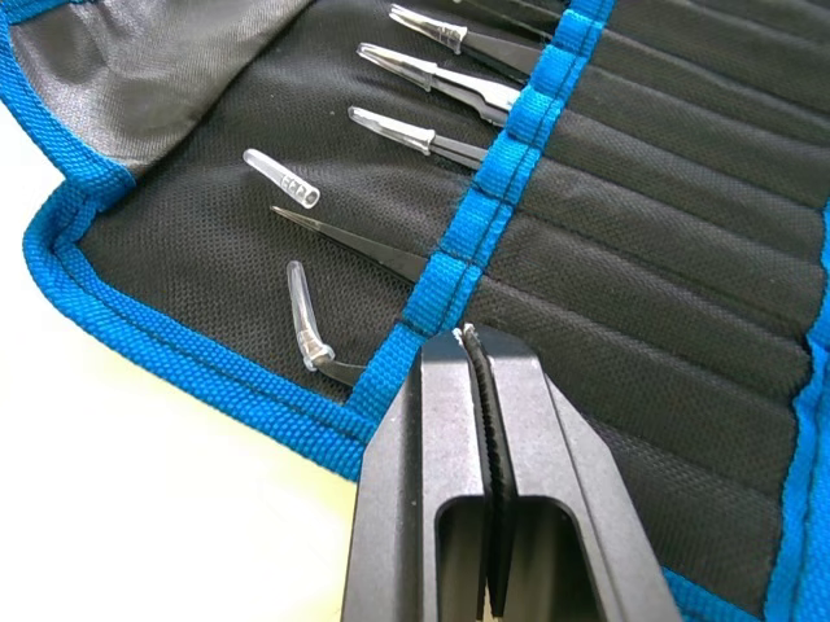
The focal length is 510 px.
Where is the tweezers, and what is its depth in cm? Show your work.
Location: (422, 139)
Edge pixels: (350, 118), (483, 158)
Span in pixels = √((483 − 350)² + (158 − 118)²) = 139 px
True span ≈ 3.8 cm
Distance = focal length × true span ÷ span in pixels = 510 × 3.8 ÷ 139 = 13.9 cm
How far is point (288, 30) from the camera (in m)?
0.153
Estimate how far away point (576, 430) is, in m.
0.066
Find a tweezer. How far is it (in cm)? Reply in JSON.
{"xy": [490, 97], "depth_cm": 14.2}
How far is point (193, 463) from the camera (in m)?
0.105
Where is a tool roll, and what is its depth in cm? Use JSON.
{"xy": [636, 230], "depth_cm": 12.5}
